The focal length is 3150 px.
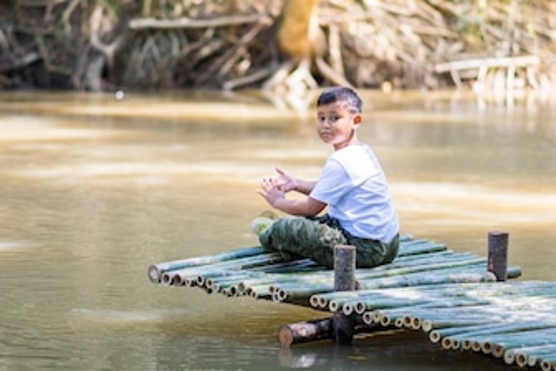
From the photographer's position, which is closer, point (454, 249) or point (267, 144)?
point (454, 249)

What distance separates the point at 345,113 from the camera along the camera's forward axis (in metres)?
12.5

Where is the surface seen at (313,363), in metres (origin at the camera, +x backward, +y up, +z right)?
(-11.36, -0.64, 0.13)

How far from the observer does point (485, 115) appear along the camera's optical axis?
3160 cm

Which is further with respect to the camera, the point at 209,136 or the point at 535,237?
the point at 209,136

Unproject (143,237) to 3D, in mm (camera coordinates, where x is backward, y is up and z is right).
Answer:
(-16647, -275, -712)

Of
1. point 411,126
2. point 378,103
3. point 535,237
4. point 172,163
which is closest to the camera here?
point 535,237

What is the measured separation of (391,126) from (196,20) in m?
9.96

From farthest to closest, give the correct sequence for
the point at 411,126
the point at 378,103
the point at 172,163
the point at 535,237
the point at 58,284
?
1. the point at 378,103
2. the point at 411,126
3. the point at 172,163
4. the point at 535,237
5. the point at 58,284

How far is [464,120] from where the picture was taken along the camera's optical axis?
99.5 ft

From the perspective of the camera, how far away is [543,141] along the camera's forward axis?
86.5ft

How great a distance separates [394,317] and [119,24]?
2803 cm

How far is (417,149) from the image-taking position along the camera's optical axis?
24959 millimetres

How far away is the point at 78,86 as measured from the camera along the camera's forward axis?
38.2 meters

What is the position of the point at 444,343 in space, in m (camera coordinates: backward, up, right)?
(-10.75, -0.54, 0.57)

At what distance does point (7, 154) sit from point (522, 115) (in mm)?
9201

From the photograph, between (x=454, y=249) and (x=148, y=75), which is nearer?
(x=454, y=249)

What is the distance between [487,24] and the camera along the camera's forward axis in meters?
40.4

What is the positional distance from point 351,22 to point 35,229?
2156 cm

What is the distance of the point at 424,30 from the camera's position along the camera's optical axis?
39569mm

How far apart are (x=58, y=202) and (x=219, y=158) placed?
466 centimetres

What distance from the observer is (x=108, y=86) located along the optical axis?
3831 cm

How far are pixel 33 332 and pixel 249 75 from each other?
26.2 metres
